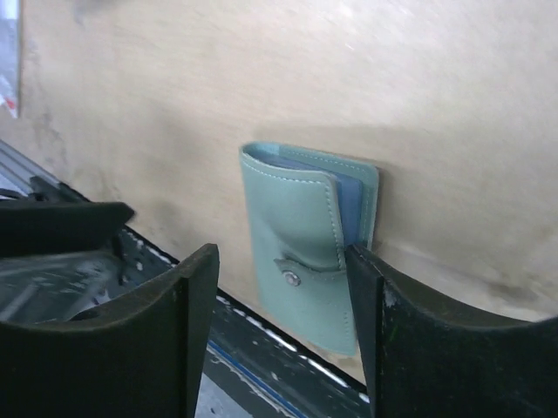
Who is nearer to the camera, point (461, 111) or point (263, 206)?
point (461, 111)
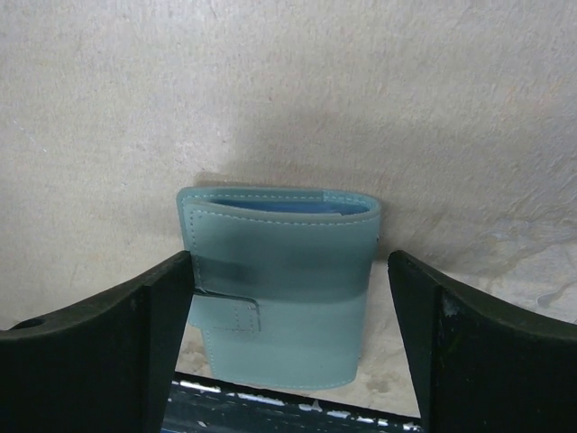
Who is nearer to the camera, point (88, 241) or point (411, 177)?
point (411, 177)
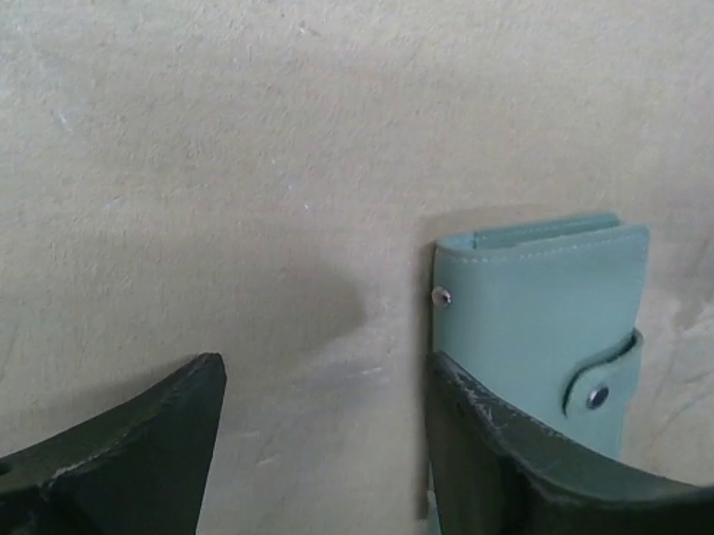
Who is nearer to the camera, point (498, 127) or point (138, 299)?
point (138, 299)
